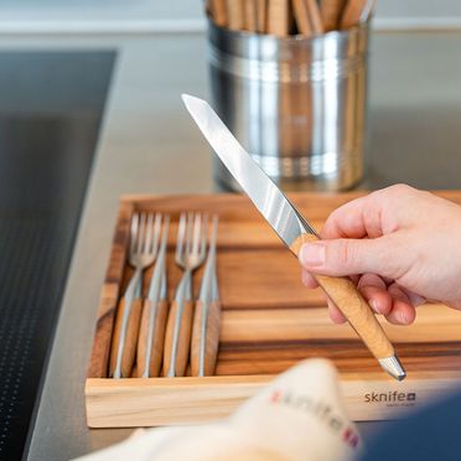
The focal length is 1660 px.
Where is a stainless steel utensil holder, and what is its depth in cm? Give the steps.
Pixel: (294, 104)
Opposite edges: (210, 21), (360, 180)
Apparent size = √((360 − 210)² + (180 − 21)²) = 219 px
Real size ≈ 18.8 cm
Depth = focal length × real size / apparent size = 1660 × 18.8 / 219 = 142.5 cm
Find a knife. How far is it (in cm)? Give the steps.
Pixel: (291, 231)
Opposite edges: (187, 94), (403, 377)
Apparent size = √((403 − 187)² + (377 − 94)²) = 356 px
Real size ≈ 24.9 cm
Depth = focal length × real size / apparent size = 1660 × 24.9 / 356 = 116.1 cm
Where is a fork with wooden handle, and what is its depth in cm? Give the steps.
Pixel: (133, 293)
Opposite edges: (117, 378), (149, 213)
Apparent size = √((149 − 117)² + (378 − 213)²) = 168 px
Real size ≈ 12.8 cm
Depth = focal length × real size / apparent size = 1660 × 12.8 / 168 = 126.5 cm
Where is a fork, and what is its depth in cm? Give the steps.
Pixel: (184, 291)
Opposite edges: (172, 377), (195, 213)
Apparent size = √((195 − 172)² + (377 − 213)²) = 166 px
Real size ≈ 12.7 cm
Depth = focal length × real size / apparent size = 1660 × 12.7 / 166 = 127.0 cm
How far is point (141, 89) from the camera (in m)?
1.704
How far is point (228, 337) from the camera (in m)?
1.253
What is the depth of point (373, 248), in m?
1.156
